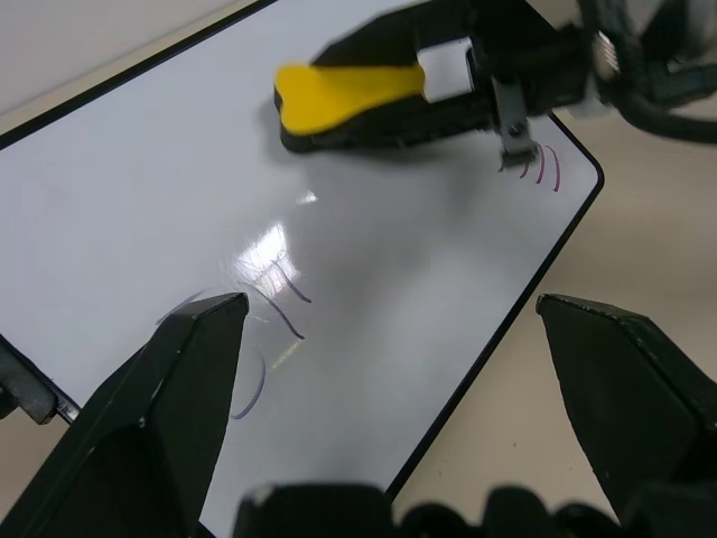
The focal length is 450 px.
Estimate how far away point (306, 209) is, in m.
0.197
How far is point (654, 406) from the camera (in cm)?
6.6
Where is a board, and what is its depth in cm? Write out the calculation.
Position in the image: (387, 266)
Edge pixels: (88, 98), (465, 389)
Span in pixels = √((465 - 88)² + (389 - 98)²) = 476 px
Physical span ≈ 20.4 cm
Depth = focal length · physical span / span in pixels = 450 · 20.4 / 476 = 19.3 cm
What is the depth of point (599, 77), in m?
0.141
